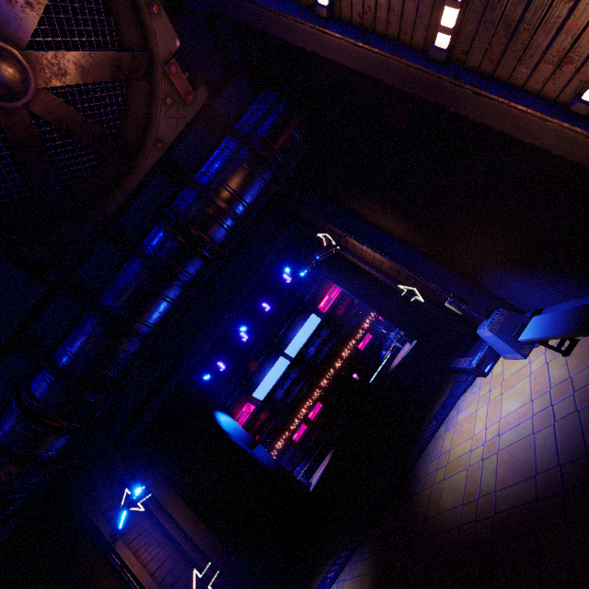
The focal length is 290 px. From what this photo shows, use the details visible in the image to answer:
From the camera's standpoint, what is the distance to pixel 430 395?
12.0m

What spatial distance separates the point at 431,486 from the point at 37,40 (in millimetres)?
11029

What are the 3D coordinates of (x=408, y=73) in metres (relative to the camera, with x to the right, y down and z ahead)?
(1.46, -2.85, 3.79)

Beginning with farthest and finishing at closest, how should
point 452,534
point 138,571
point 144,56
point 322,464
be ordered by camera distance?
point 322,464 > point 138,571 > point 452,534 > point 144,56

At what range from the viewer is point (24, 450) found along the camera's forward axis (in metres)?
6.27

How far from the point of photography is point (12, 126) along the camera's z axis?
3762mm

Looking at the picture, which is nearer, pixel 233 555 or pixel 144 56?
pixel 144 56

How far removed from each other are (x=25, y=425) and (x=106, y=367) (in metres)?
1.94

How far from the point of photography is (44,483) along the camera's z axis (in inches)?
273

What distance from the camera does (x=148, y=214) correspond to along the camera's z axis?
7164 millimetres

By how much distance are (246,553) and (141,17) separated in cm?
1850

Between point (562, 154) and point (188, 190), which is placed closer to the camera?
point (562, 154)

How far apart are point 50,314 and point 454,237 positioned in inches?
388

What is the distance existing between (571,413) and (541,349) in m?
2.45

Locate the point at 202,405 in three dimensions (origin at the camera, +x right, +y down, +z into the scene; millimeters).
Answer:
(-7415, 8890, 23609)

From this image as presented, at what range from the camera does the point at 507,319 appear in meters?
7.58

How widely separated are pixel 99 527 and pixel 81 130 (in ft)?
38.4

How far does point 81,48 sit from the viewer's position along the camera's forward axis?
4129 millimetres

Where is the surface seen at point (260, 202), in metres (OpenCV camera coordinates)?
(-0.85, -2.31, 7.41)

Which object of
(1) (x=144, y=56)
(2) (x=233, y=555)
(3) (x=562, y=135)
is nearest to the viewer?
(3) (x=562, y=135)

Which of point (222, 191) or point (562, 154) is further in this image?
point (222, 191)

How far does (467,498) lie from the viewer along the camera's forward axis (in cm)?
582

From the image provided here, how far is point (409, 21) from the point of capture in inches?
137
